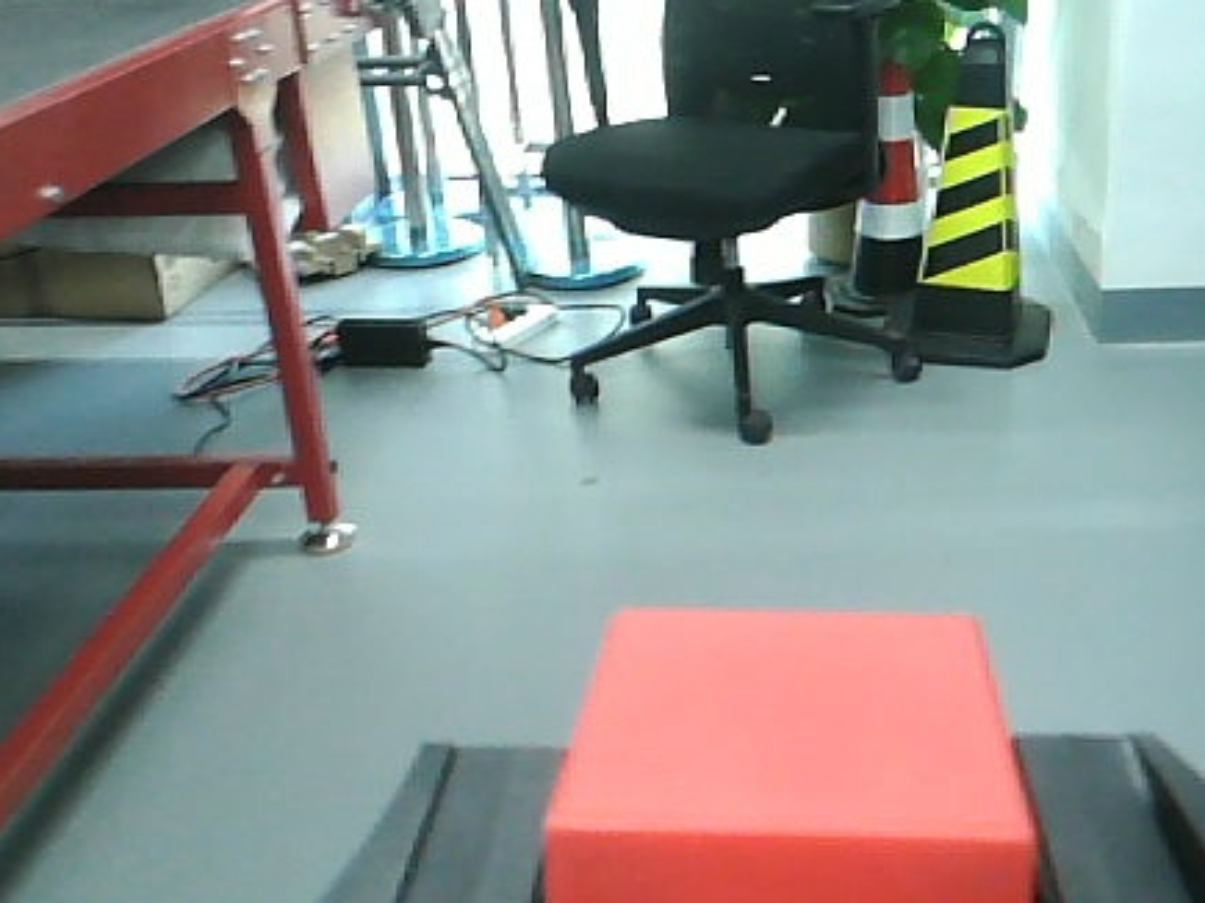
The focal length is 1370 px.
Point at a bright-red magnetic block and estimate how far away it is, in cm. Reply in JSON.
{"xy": [793, 843], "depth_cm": 8.8}
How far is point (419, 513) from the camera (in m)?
2.205
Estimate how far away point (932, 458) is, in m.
2.303
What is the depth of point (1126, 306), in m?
2.689
